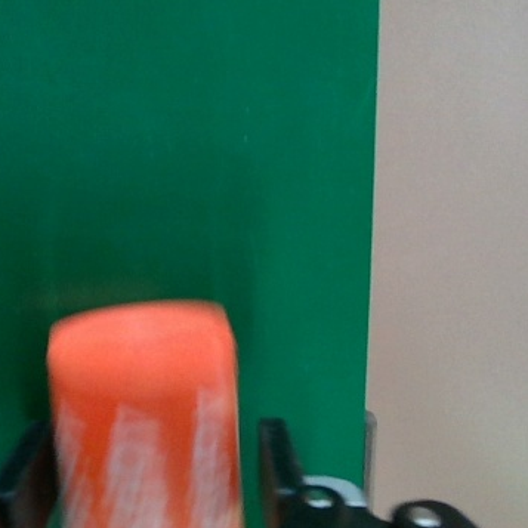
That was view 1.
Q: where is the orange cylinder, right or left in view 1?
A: left
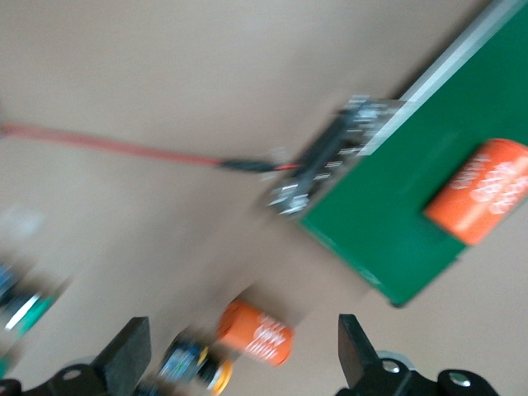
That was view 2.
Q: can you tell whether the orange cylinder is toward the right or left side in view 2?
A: right
